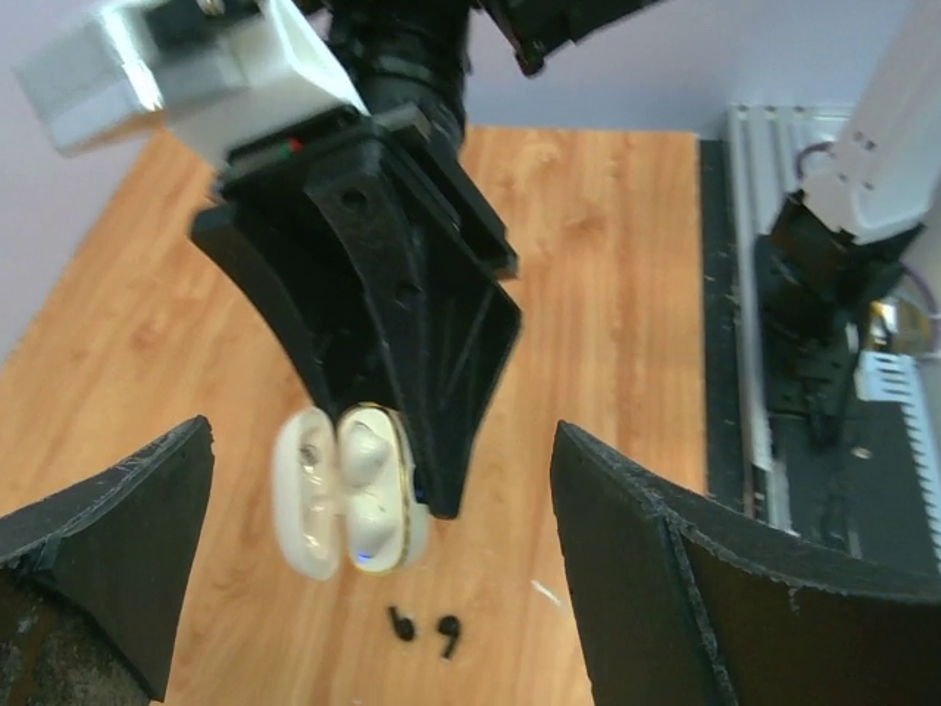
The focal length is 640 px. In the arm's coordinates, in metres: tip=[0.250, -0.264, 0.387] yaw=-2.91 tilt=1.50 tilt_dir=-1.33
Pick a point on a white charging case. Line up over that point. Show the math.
White charging case: at (350, 514)
Going straight down, the gripper lands at: (412, 517)
Offset right in the image ≈ -0.019 m
Offset up in the image ≈ 0.001 m
Image right, in the arm's axes = (cos(yaw), sin(yaw)) = (cos(-2.91), sin(-2.91)) = (-0.973, -0.230)
Image up, in the arm's axes = (-sin(yaw), cos(yaw)) = (0.230, -0.973)
Move = offset right × image right + offset up × image up = -0.019 × (-0.973, -0.230) + 0.001 × (0.230, -0.973) = (0.019, 0.003) m
Target = tip + move = (0.250, -0.264) + (0.019, 0.003) = (0.269, -0.261) m
Length of the move = √(0.019² + 0.003²) = 0.019 m
Lined up before the move (within 0.02 m)? 0.019 < 0.02, so yes
